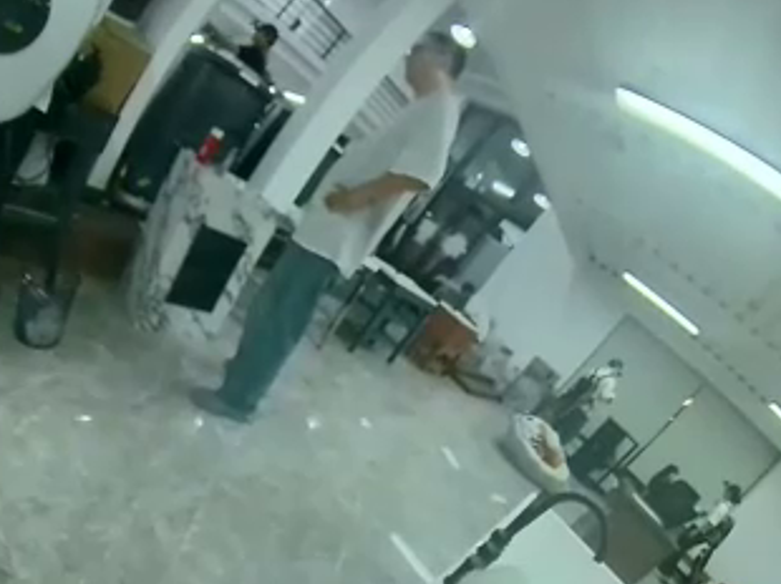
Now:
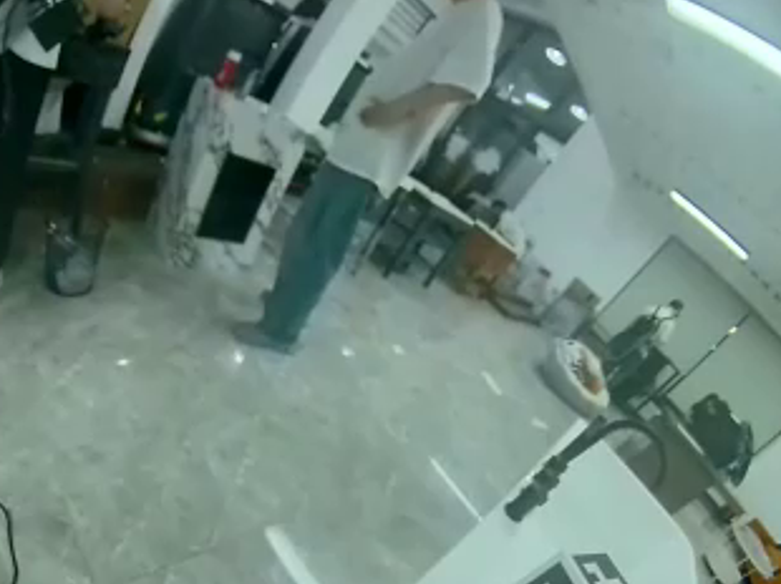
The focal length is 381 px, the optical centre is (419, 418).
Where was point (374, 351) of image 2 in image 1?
[333, 424]
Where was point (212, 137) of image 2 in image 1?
[189, 208]
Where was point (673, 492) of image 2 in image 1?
[628, 563]
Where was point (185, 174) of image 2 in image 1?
[160, 241]
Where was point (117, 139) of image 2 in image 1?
[100, 199]
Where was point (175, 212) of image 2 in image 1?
[147, 277]
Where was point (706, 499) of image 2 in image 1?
[670, 569]
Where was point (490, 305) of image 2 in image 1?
[452, 382]
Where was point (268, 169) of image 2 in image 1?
[239, 244]
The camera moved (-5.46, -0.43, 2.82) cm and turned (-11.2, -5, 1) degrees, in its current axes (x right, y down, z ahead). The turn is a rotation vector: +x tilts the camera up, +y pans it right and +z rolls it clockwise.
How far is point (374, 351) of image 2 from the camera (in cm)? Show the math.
Same point in image 1: (333, 424)
Lens distortion: small
Corrected for the turn = (333, 424) rotated by (11.2, 5, -1) degrees = (366, 350)
Parallax in x = 366 − 374 = -8 px, too small to triangulate
Depth ≈ 211.3 cm
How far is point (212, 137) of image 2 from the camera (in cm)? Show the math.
Same point in image 1: (189, 208)
Lens distortion: too large to triangulate
Depth ≈ 124.8 cm
